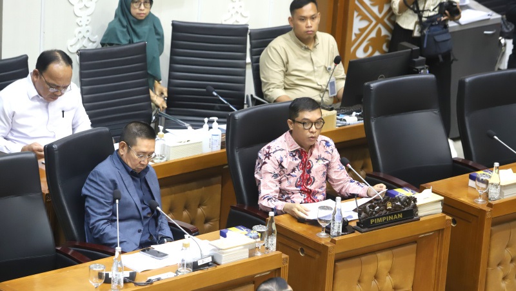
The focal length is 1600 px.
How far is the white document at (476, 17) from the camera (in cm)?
1197.7
